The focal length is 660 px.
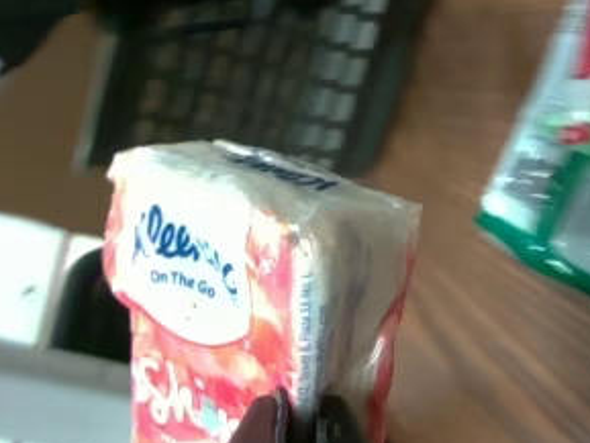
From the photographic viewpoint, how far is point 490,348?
445mm

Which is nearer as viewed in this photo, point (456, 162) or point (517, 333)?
point (517, 333)

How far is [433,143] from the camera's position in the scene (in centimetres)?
57.0

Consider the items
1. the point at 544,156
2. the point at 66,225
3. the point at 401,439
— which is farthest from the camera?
the point at 66,225

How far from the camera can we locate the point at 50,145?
929 millimetres

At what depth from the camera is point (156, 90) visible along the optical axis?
564 millimetres

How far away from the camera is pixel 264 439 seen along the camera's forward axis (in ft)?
0.26

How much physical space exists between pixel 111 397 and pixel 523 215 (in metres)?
0.29

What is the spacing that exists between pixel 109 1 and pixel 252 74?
23.0 cm

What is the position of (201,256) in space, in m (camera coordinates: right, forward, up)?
(-0.015, 0.107, -0.005)

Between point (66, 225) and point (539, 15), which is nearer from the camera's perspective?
point (539, 15)

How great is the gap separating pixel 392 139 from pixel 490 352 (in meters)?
0.26

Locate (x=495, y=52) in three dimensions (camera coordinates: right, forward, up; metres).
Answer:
(0.157, 0.510, 0.133)

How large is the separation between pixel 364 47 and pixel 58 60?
478mm

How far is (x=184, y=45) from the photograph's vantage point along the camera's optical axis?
557 millimetres

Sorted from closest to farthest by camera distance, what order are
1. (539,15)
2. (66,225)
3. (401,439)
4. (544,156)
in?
1. (544,156)
2. (539,15)
3. (401,439)
4. (66,225)

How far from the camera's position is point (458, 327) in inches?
19.04

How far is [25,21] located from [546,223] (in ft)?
1.05

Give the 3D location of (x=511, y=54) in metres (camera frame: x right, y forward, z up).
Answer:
(0.163, 0.489, 0.126)

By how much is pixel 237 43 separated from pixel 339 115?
127 mm

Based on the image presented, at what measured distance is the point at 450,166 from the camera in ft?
1.76

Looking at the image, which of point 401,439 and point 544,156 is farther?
point 401,439

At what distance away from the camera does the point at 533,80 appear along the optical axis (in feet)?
1.50
